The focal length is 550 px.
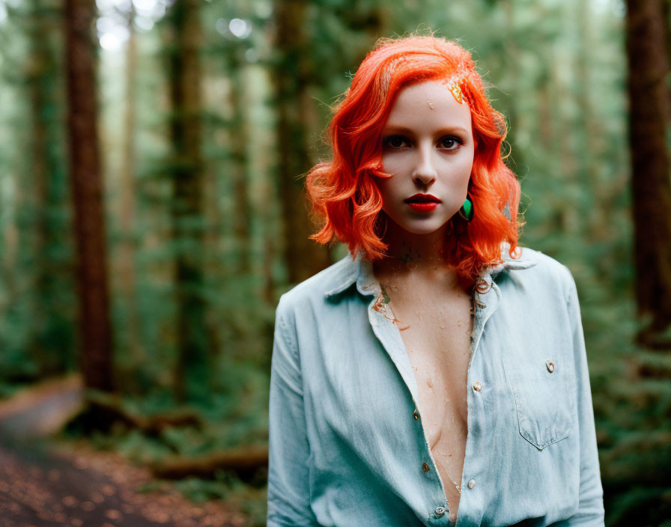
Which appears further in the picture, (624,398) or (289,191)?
(289,191)

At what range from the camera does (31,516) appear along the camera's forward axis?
434cm

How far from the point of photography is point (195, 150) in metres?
10.2

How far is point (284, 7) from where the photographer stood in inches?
300

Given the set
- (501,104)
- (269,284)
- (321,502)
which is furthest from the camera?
(269,284)

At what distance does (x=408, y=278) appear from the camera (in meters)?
1.82

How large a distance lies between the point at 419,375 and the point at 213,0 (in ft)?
38.7

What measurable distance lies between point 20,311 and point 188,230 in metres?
10.3

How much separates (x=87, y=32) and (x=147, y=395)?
29.9 ft

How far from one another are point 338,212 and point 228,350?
40.7 feet

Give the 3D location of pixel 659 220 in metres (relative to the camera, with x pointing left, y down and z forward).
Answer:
(-3.33, -0.44, 5.69)

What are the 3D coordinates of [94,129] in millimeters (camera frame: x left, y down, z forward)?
(3965, -2201, 9102)

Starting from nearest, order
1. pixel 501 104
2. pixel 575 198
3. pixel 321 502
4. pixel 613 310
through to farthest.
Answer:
pixel 321 502
pixel 501 104
pixel 613 310
pixel 575 198

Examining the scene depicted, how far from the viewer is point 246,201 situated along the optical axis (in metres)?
18.1

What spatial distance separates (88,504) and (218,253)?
7511 mm

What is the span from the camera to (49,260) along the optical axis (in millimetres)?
15828

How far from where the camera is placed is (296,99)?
7.02 meters

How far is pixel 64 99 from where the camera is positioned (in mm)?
16703

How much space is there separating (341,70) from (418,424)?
523 cm

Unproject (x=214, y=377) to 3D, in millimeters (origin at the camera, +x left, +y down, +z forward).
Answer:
(2534, 2393, 11578)

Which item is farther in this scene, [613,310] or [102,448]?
[102,448]

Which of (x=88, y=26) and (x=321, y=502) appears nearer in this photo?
(x=321, y=502)

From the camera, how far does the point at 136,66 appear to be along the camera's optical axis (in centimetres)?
1609
